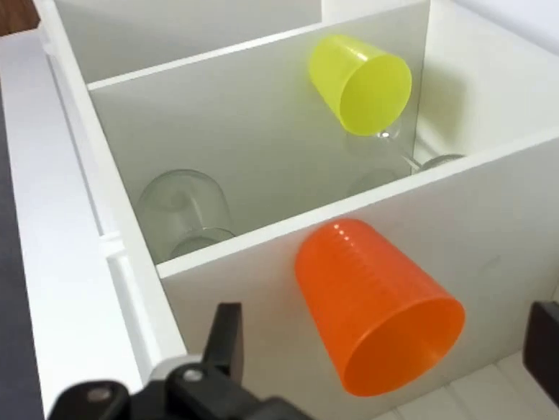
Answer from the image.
Input: Edge to edge, how wide is the orange cup?
Output: ~6.8 centimetres.
Input: How far away from the viewer does the orange cup sit?
Output: ~28.1 centimetres.
Input: Let me know the length of the orange cup.
Output: ~10.5 centimetres.
